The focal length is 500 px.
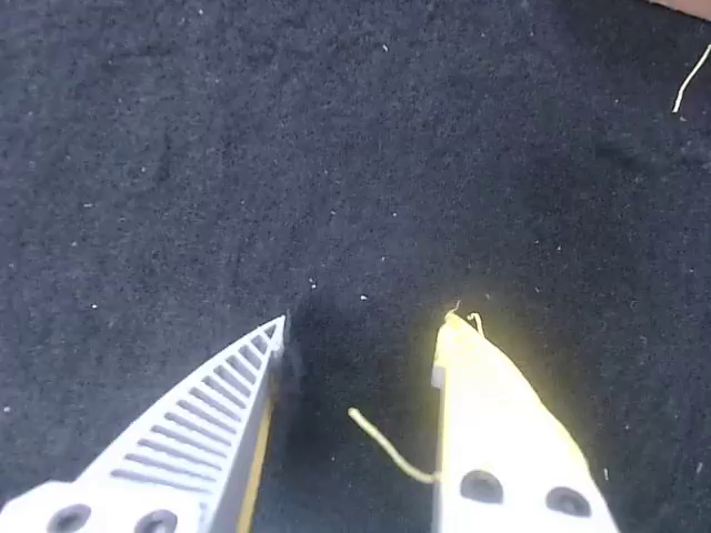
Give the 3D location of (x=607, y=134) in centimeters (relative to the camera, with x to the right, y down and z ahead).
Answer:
(7.6, -3.6, 14.6)

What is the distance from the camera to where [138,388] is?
0.128 meters

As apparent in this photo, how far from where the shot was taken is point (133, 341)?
129mm

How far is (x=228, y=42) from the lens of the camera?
13.9 centimetres

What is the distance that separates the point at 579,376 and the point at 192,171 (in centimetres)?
11.8

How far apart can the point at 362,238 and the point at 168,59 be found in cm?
7.1

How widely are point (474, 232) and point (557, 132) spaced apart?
0.038 m

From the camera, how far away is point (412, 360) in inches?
5.31

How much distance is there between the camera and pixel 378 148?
140 mm

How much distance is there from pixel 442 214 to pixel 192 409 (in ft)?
0.270

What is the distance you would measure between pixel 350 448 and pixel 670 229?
0.109 meters

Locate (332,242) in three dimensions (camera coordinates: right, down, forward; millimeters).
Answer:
(-3, -5, 136)

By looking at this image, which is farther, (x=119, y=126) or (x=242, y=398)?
(x=119, y=126)

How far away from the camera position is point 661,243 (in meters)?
0.144

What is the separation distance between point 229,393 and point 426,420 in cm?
5.9

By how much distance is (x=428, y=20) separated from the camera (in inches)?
5.70

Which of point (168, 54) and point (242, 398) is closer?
point (242, 398)

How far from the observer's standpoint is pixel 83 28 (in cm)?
13.6

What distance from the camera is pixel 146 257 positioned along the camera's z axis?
131mm

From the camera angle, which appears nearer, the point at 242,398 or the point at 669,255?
the point at 242,398

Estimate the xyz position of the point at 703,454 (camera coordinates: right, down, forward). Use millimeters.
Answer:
(100, 54, 139)
